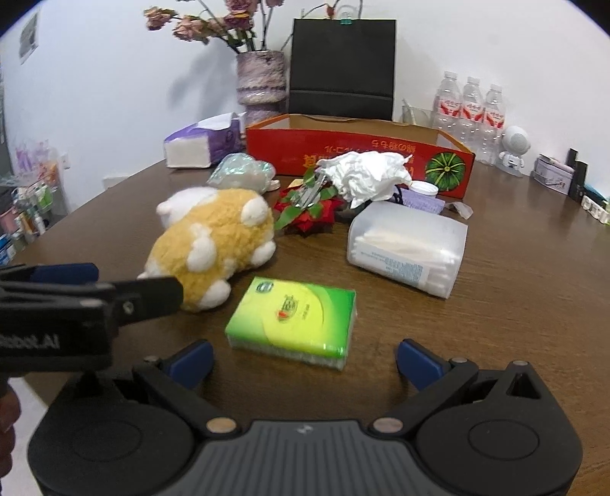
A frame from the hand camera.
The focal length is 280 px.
Of the surface at column 256, row 355 and the surface at column 375, row 128, the shallower in depth is the surface at column 256, row 355.
For the surface at column 220, row 171 versus the surface at column 326, row 245, closer to the camera is the surface at column 326, row 245.
In camera coordinates, the surface at column 346, row 262 has a depth of 22.4 cm.
The surface at column 326, row 245 and the surface at column 463, row 206 are 19.8 cm apart.
The real-world distance between the surface at column 375, row 128 and the surface at column 346, row 262 is approximately 42.7 cm.
The surface at column 463, row 206 has a depth from the camera of 30.7 cm.
distance from the surface at column 239, row 154 to the surface at column 256, row 355 is roughly 24.8 cm
